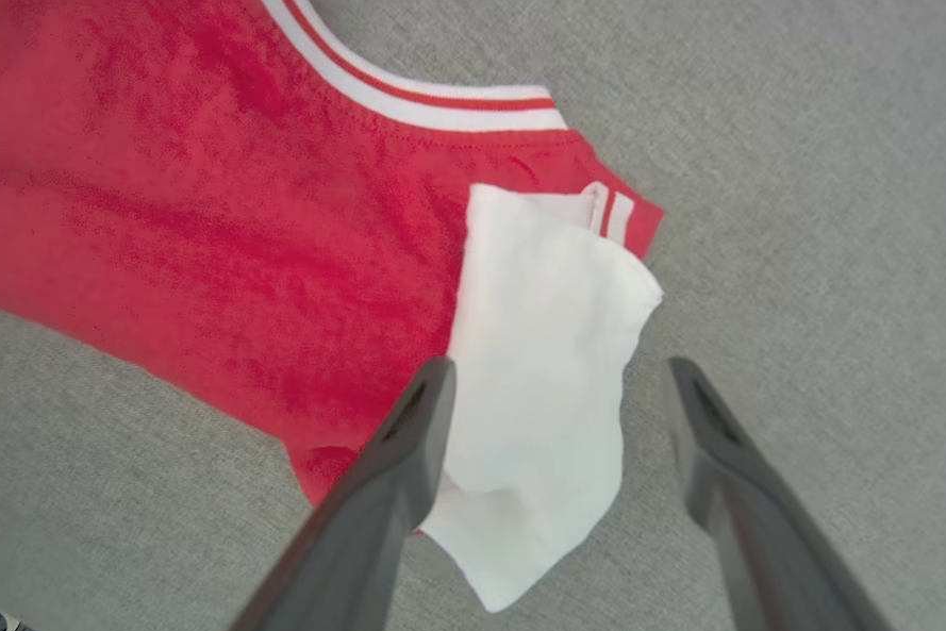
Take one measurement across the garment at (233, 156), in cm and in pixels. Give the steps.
True size ≈ 12.2 cm
Edges: (121, 357), (314, 13)
Size in pixels = √((314 − 121)² + (357 − 13)²) = 394 px
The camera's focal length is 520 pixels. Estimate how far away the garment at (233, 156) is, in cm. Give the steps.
Distance from the camera = focal length × true size ÷ size in pixels = 520 × 12.2 ÷ 394 = 16.1 cm
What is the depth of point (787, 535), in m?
0.069
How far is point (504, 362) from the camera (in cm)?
15.2
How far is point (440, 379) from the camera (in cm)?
9.8
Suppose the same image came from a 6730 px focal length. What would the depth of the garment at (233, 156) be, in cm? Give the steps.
Distance from the camera = focal length × true size ÷ size in pixels = 6730 × 12.2 ÷ 394 = 208.4 cm
